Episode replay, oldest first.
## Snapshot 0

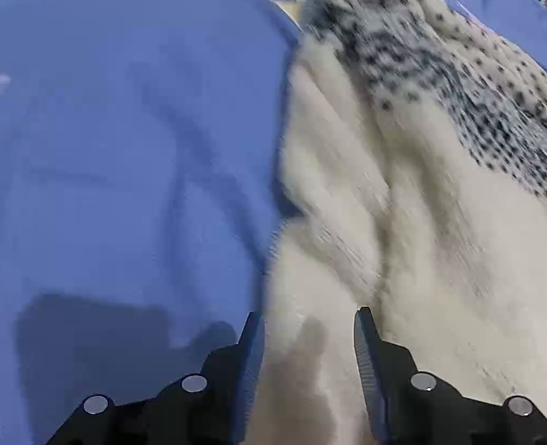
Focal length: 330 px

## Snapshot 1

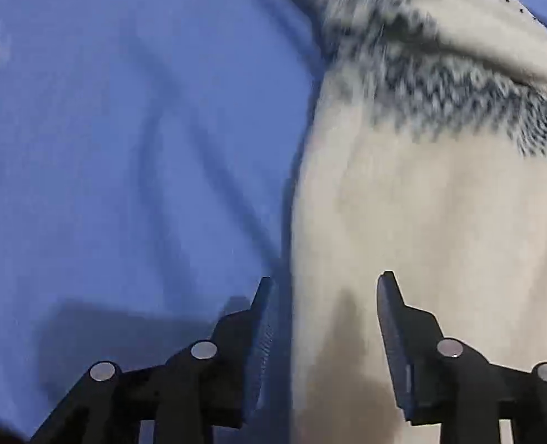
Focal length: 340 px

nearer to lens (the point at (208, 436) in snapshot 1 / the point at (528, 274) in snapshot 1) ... the point at (208, 436) in snapshot 1
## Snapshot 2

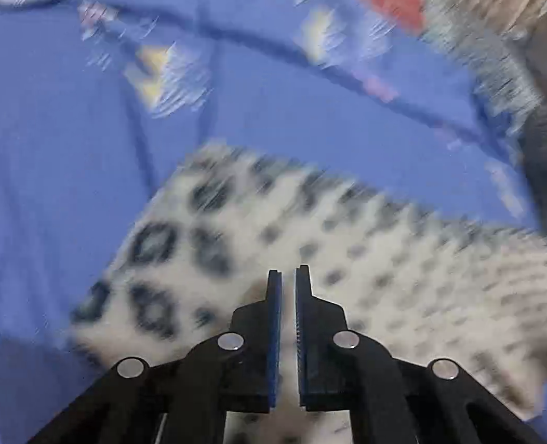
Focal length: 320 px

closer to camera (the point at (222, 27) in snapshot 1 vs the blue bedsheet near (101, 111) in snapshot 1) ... the blue bedsheet near (101, 111) in snapshot 1
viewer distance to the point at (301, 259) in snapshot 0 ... 165 millimeters
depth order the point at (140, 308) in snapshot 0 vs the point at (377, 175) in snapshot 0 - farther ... the point at (377, 175) in snapshot 0
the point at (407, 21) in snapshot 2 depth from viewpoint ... 478 millimeters
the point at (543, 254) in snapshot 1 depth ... 192 millimeters
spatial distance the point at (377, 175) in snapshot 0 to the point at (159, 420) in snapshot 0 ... 163 millimeters
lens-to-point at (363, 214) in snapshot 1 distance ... 182 millimeters
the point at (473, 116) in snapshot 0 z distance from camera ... 229 millimeters
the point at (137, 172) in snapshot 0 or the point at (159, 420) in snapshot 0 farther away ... the point at (137, 172) in snapshot 0
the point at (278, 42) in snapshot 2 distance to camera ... 402 millimeters
